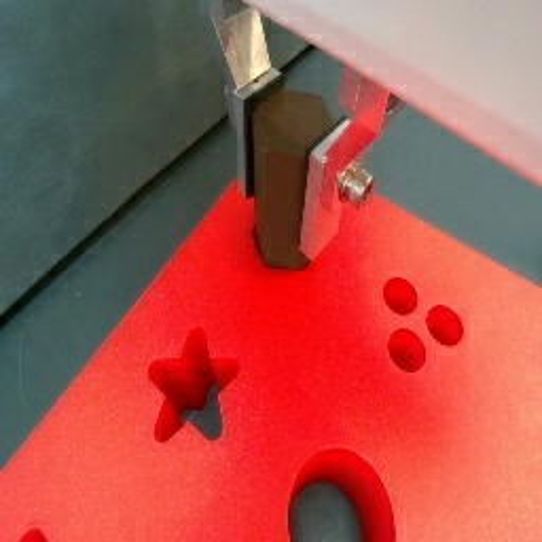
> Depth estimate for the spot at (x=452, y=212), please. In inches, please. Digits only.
9.3
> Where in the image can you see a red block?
(x=253, y=424)
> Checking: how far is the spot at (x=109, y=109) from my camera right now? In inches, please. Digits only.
9.3
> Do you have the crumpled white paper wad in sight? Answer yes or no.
no
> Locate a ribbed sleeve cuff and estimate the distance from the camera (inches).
no ribbed sleeve cuff visible
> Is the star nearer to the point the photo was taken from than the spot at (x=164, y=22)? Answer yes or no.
yes
